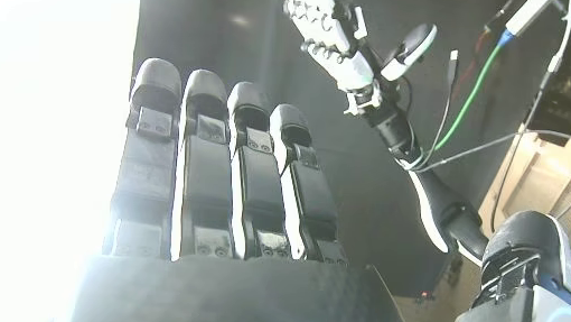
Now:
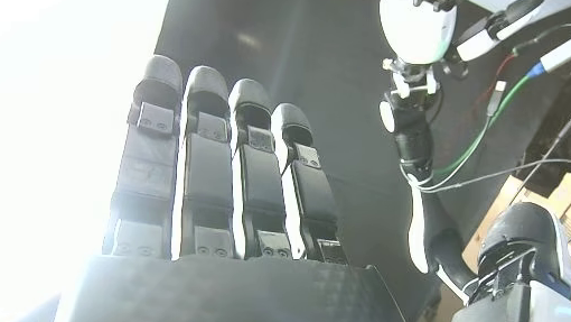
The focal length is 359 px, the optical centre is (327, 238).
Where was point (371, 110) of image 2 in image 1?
hidden
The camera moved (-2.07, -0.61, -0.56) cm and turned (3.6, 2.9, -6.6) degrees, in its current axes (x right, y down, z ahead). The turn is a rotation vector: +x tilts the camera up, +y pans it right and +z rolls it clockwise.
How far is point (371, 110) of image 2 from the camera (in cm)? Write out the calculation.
Same point in image 1: hidden, so can't triangulate
Estimated depth: about 84.6 cm
